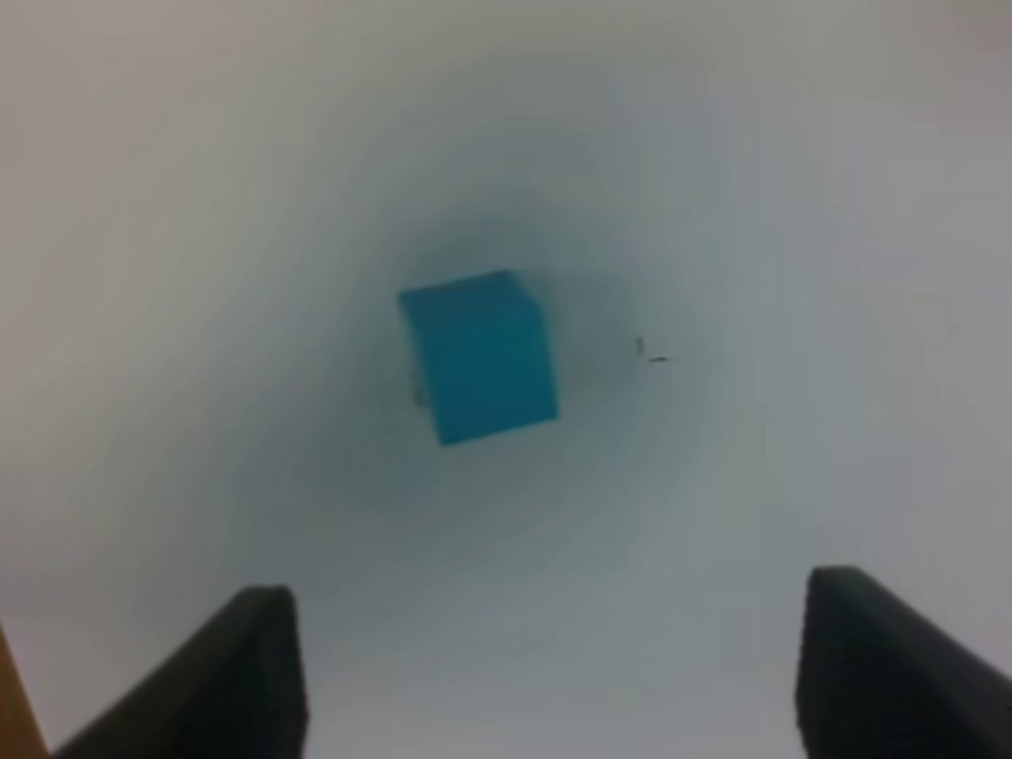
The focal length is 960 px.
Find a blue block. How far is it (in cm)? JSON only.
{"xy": [478, 378], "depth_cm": 30.0}
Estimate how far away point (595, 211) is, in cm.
33.3
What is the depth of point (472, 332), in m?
0.29
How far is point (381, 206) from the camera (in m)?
0.31
